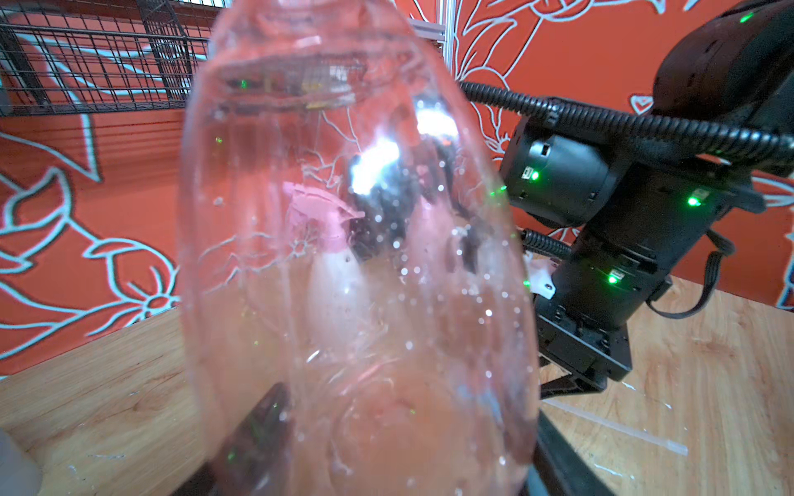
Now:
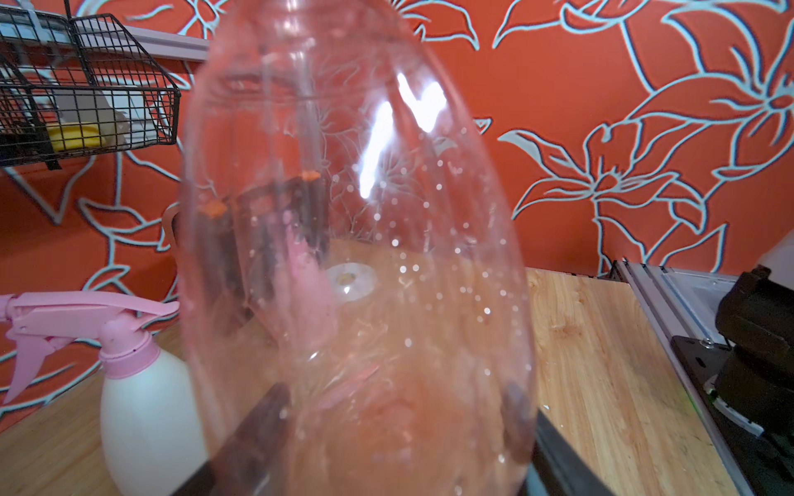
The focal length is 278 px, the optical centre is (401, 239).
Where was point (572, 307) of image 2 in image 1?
[726, 327]
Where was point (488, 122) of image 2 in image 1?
[650, 100]
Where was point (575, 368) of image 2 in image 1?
[716, 385]
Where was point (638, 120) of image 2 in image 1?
out of view
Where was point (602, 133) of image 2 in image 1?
out of view
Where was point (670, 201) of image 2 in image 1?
out of view
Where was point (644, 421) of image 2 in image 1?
out of view
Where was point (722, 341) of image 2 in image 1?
out of view
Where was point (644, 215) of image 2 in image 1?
out of view
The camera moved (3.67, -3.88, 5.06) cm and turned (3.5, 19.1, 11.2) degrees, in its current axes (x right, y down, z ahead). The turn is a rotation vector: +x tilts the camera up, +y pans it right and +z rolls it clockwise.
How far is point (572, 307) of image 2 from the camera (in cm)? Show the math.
Match in image 1: (726, 327)
Lens distortion: small
With the camera's turn undone = (726, 327) rotated by (-3.5, -19.1, -11.2) degrees = (575, 279)
Parallax in y = 279 - 307 = -28 px
Pixels from centre = 279 - 239 = 40 px
Depth = (focal length * move down - pixels from centre * move ahead) / parallax = (278 * (-3.88) - 40 * 5.06) / (-28) = (-1078.64 - 202.4) / (-28) = -1281.04 / (-28) = 45.8 cm
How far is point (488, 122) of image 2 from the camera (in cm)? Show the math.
Match in image 1: (650, 100)
Lens distortion: small
With the camera's turn undone = (650, 100) rotated by (-3.5, -19.1, -11.2) degrees = (492, 115)
Parallax in y = 115 - 122 = -7 px, too small to triangulate
Estimated depth ≈ 57.1 cm
